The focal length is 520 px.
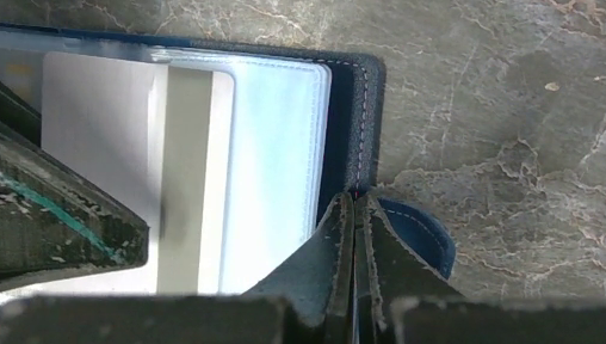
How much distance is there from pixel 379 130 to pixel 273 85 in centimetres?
3.3

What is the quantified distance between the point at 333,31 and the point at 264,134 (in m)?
0.036

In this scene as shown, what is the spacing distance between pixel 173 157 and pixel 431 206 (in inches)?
3.12

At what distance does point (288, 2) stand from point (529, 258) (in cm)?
10.2

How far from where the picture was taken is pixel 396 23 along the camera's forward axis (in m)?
0.141

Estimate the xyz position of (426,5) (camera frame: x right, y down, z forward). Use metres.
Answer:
(0.034, -0.046, 0.138)

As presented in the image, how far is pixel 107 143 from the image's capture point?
0.548 feet

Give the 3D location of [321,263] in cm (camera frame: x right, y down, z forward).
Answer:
(0.4, 1.6, 9.4)

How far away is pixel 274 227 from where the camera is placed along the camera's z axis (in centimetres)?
15.9

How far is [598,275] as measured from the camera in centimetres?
13.9

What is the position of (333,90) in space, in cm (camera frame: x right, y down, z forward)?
(0.9, -2.4, 15.1)

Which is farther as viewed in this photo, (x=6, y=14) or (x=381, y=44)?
(x=6, y=14)

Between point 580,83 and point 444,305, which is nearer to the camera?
point 444,305

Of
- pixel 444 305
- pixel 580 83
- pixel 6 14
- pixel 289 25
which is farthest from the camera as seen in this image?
pixel 6 14

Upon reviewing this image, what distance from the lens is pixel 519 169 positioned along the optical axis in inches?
5.48

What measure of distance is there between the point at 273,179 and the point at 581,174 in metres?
0.087

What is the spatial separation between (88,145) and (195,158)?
0.115 ft

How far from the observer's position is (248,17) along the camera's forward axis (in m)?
0.155

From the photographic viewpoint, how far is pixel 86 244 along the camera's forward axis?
0.467ft

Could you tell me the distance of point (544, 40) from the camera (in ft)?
0.426

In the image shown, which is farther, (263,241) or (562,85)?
(263,241)

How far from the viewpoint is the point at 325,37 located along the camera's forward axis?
0.487 feet

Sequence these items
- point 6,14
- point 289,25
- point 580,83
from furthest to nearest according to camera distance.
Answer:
point 6,14, point 289,25, point 580,83
